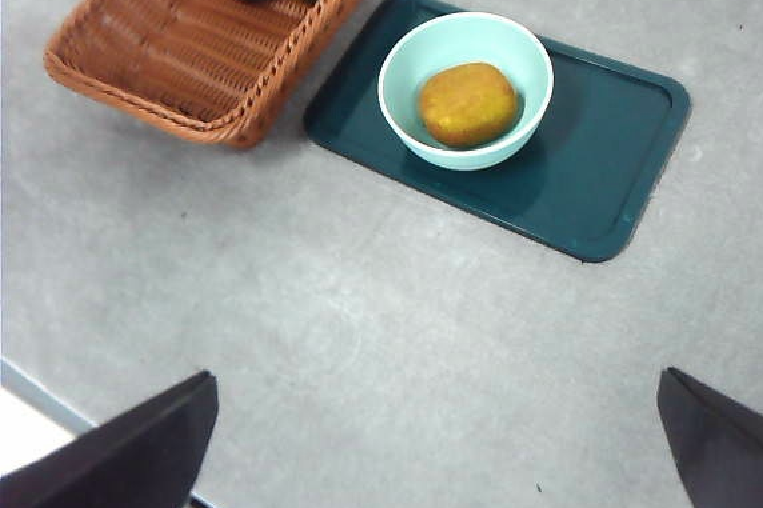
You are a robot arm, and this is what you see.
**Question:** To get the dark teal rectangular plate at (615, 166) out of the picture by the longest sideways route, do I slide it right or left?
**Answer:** Left

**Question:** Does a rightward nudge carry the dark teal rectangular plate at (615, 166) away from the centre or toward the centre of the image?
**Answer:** Away from the centre

